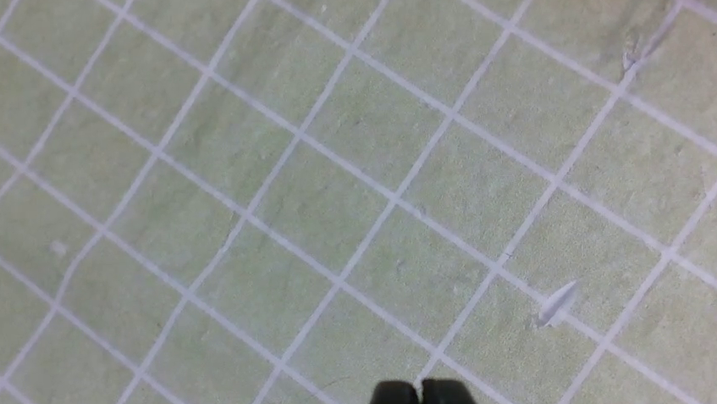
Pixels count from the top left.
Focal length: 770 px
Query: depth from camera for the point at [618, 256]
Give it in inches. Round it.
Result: 11in
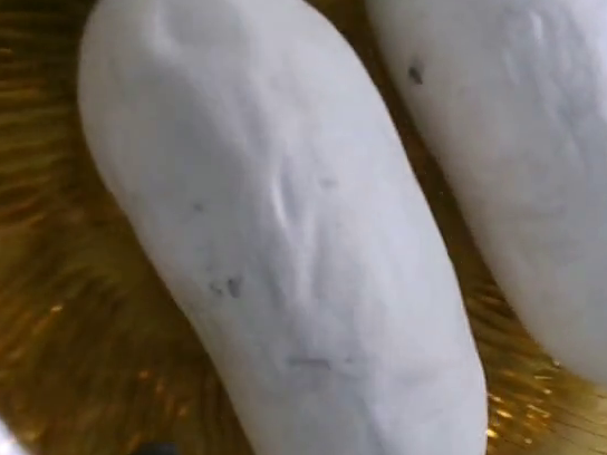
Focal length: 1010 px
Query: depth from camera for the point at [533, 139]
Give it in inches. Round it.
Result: 8in
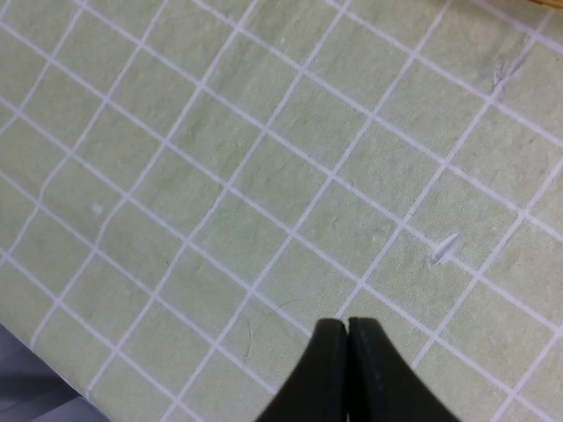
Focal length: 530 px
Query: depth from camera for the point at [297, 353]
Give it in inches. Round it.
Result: 12in
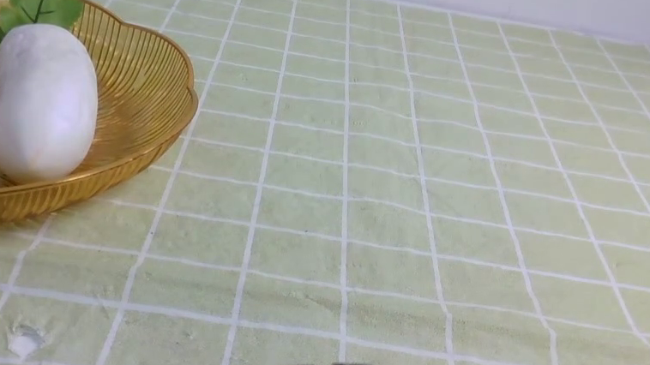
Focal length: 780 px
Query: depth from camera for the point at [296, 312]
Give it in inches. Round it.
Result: 14in
